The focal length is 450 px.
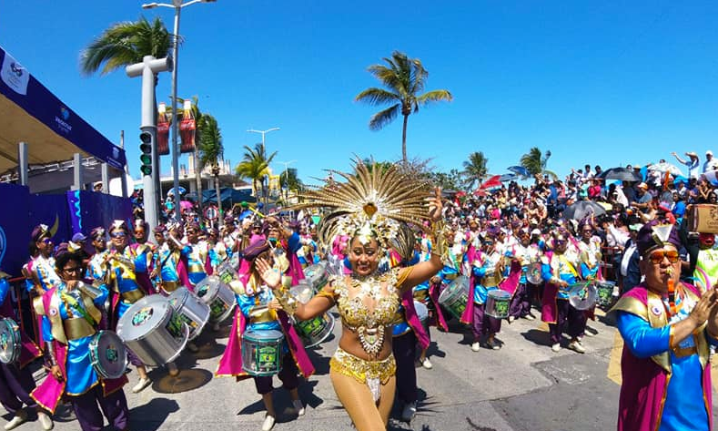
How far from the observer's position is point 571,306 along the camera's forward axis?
6.87m

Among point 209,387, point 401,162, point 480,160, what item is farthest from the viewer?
point 480,160

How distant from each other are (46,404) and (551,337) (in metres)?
6.60

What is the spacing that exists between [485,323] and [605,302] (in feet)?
6.51

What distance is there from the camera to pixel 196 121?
78.5 ft

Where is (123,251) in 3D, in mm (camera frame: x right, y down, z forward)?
(-3436, 535, 6840)

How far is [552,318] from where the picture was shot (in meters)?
7.04

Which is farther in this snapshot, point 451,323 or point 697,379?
point 451,323

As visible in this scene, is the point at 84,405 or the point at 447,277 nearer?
the point at 84,405

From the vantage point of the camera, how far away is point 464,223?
45.6 ft

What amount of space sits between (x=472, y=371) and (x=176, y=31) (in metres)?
15.3

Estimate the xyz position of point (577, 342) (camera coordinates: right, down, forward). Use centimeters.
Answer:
(347, 201, 698)

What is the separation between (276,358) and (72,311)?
73.5 inches

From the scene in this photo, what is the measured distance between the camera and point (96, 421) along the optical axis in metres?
4.27

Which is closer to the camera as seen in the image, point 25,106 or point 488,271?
point 488,271

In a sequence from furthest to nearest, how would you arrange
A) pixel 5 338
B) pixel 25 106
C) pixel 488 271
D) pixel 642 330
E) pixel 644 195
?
pixel 644 195 → pixel 25 106 → pixel 488 271 → pixel 5 338 → pixel 642 330

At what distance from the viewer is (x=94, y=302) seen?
4.37m

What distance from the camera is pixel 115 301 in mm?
6263

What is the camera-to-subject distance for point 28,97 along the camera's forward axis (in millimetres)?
8531

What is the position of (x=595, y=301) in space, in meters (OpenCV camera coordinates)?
(3.64, 1.31, 6.74)

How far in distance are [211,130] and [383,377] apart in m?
28.9

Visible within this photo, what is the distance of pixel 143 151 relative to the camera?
10.5m

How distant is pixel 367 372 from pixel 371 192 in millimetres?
1506
